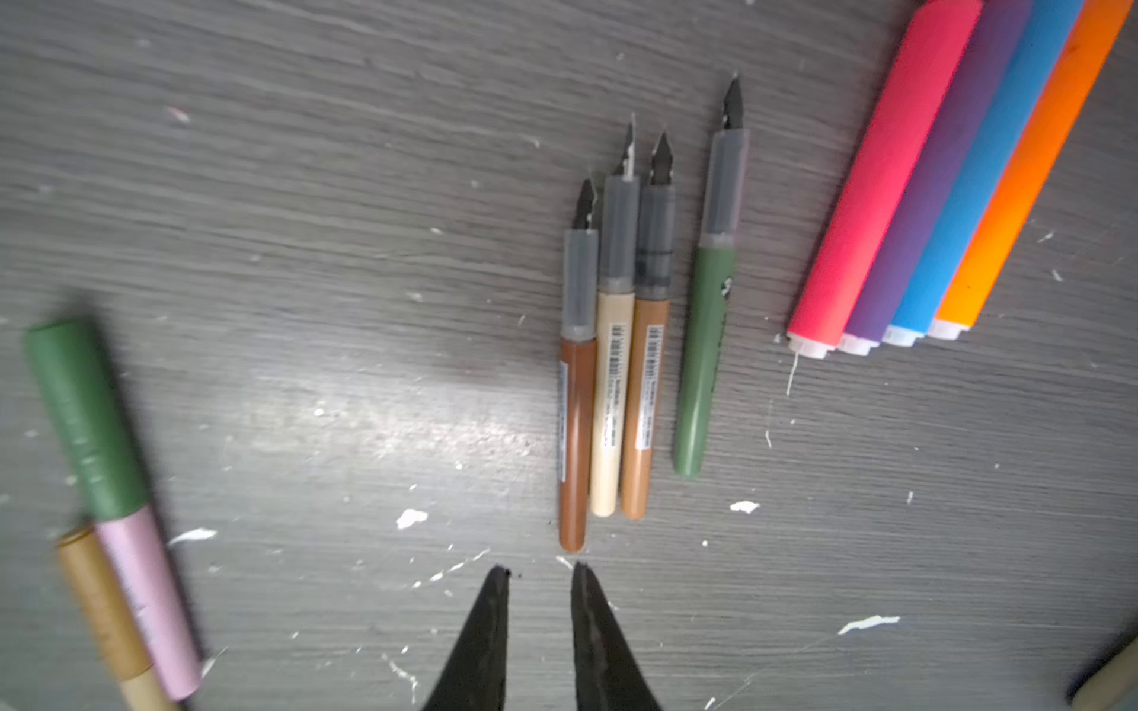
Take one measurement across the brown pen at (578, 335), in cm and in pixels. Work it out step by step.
Physical span ≈ 12.3 cm
Edges: (569, 551), (585, 180)
Apparent span = sqrt((585 - 569)^2 + (551 - 180)^2) = 371 px
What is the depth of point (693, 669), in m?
0.197
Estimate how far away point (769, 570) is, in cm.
18.4
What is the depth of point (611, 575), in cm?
17.2
